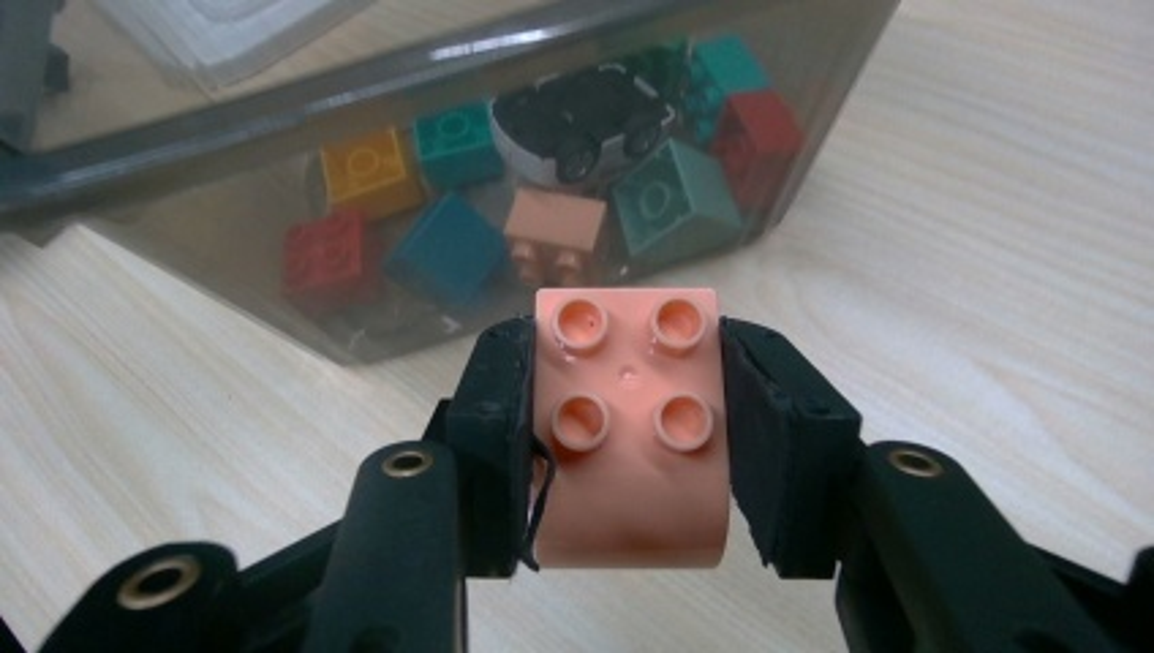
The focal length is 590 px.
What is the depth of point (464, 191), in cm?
14.6
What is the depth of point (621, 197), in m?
0.170
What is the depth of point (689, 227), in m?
0.201
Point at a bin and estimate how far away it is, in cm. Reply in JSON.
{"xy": [191, 232], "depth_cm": 13.2}
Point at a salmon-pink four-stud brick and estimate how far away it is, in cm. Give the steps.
Location: (627, 436)
Edges: (632, 289), (632, 567)
Size in the image = 567 - 289 = 278 px
Physical size ≈ 4.6 cm
Depth = focal length · physical size / size in the image = 590 · 4.6 / 278 = 9.8 cm
